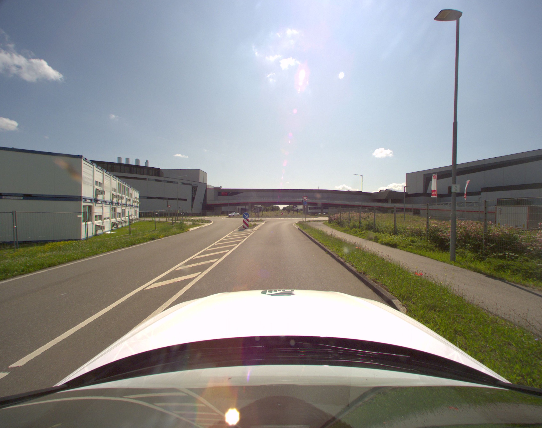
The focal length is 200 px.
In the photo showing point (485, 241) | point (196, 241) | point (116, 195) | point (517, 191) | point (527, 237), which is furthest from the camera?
point (517, 191)

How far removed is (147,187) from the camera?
225ft

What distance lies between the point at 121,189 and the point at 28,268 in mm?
22446

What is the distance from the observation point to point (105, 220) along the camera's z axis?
60.7 ft

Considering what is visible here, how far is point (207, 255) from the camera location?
733cm

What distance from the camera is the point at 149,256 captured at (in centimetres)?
735

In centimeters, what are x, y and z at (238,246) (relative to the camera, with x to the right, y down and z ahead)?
(-167, 153, 933)

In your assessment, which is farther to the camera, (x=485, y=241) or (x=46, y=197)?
(x=46, y=197)

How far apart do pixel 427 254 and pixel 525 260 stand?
8.24 ft

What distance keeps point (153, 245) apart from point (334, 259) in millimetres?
8517

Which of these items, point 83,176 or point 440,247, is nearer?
point 440,247

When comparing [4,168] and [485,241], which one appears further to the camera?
[4,168]

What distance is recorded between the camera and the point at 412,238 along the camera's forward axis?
30.1 feet

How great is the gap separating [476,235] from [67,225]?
69.5ft

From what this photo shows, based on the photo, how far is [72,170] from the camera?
13.2 meters

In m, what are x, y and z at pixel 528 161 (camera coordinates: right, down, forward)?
(100.08, -19.85, 79.98)

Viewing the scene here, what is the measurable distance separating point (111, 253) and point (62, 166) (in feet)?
32.1

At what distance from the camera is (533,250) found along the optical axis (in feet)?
17.3

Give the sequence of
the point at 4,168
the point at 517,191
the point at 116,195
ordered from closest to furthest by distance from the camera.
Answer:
the point at 4,168 → the point at 116,195 → the point at 517,191

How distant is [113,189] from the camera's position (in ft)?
69.7

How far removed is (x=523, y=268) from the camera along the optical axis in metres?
4.92

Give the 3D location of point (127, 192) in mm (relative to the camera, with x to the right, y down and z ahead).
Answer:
(-20539, -2824, 28227)

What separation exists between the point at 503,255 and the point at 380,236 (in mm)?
5915
